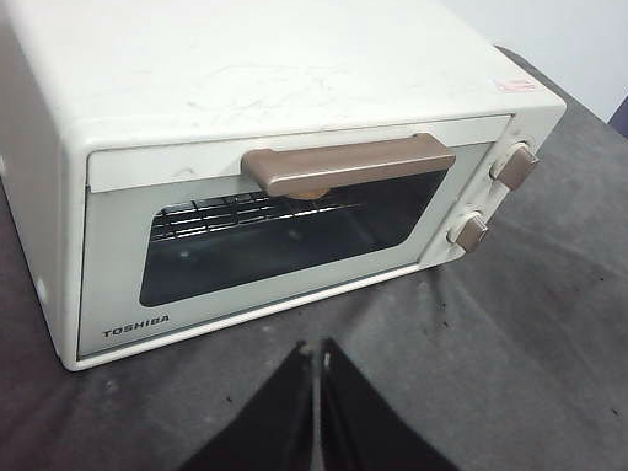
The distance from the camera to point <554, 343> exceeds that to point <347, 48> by 0.17 metres.
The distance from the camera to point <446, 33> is 0.45 metres.
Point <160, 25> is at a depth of 0.32 metres.
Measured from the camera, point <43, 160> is 0.28 metres away.
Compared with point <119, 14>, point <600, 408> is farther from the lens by 0.18 metres.
